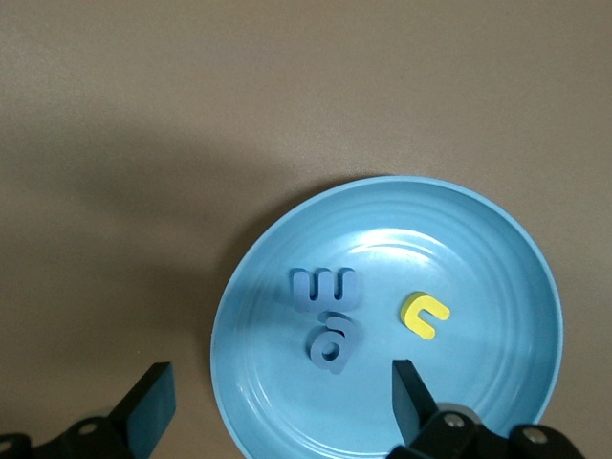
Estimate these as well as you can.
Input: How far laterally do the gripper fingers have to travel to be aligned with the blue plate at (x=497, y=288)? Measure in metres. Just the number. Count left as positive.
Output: -0.125
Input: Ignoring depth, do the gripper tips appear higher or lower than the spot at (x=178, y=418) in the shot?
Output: higher
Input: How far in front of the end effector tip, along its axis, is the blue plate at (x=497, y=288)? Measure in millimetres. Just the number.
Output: 58
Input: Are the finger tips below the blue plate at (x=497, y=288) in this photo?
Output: yes
